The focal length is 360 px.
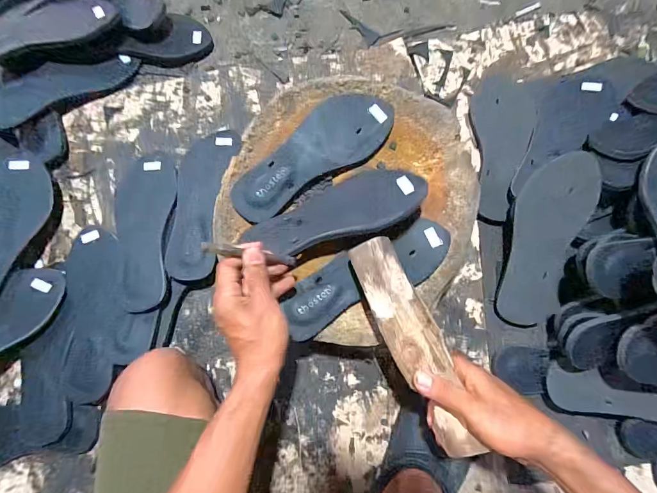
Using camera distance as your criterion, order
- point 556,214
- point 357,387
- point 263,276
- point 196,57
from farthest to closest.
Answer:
point 196,57, point 357,387, point 556,214, point 263,276

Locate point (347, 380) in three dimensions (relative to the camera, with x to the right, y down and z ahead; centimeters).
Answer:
(2.8, 19.7, 52.4)

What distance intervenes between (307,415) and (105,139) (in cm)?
53.3

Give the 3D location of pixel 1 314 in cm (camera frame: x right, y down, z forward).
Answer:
(-45.5, 9.5, 49.7)

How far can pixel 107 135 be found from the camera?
574mm

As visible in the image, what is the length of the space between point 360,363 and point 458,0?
60.8 centimetres

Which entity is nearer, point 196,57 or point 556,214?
point 556,214

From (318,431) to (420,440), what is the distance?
0.470 ft

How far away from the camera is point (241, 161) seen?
483 millimetres

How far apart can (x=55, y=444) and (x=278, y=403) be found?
1.046 feet

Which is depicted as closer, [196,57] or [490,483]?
[490,483]

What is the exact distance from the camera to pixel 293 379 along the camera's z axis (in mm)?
520

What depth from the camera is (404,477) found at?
16.71 inches

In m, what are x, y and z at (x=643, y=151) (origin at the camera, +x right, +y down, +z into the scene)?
(0.386, -0.117, 0.439)

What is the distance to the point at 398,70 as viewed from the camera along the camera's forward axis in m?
0.572

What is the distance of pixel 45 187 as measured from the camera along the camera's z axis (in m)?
0.543

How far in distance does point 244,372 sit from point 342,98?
36.0cm

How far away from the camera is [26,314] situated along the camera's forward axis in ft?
1.662

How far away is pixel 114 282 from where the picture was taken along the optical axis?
1.654 ft

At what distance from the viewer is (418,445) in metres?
0.450

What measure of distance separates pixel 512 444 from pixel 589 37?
60.6 centimetres

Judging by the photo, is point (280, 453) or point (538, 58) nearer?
point (280, 453)

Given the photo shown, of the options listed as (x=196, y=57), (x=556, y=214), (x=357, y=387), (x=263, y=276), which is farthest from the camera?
(x=196, y=57)
